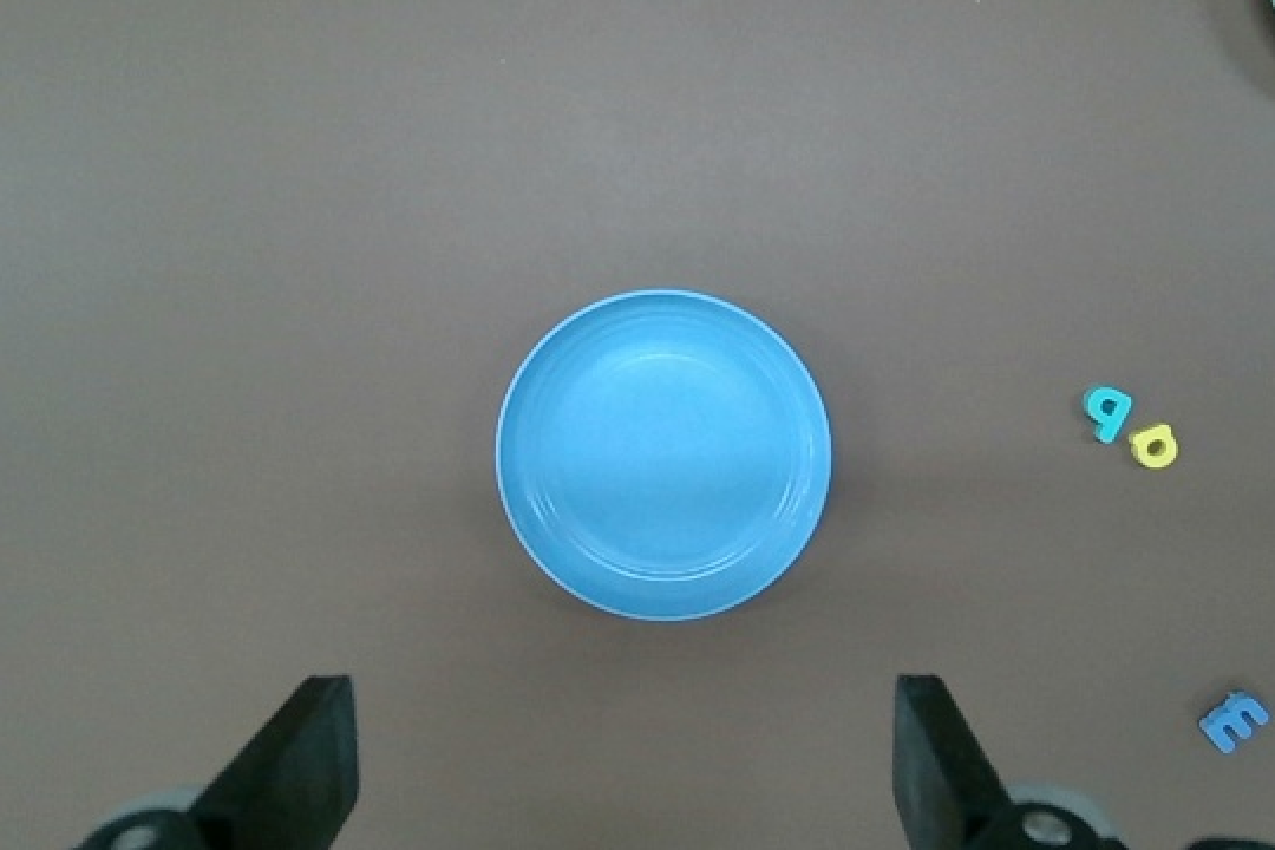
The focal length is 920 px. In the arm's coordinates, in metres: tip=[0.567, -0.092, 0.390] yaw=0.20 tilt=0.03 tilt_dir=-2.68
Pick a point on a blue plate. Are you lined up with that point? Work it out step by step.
Blue plate: pixel (664, 428)
Spot straight below the gripper: (687, 391)
Offset right in the picture ≈ -0.014 m
Offset up in the picture ≈ -0.023 m
Picture right, in the arm's axes = (cos(yaw), sin(yaw)) = (cos(0.20), sin(0.20)) = (0.980, 0.199)
Picture up, in the arm's axes = (-sin(yaw), cos(yaw)) = (-0.199, 0.980)
Move = offset right · picture right + offset up · picture up = -0.014 · (0.980, 0.199) + (-0.023) · (-0.199, 0.980) = (-0.009, -0.025) m
Goal = tip + move = (0.567, -0.092) + (-0.009, -0.025) = (0.558, -0.117) m
Distance to move = √((-0.009)² + (-0.025)²) = 0.027 m
Lined up (within 0.02 m)? 0.027 ≥ 0.02, so no
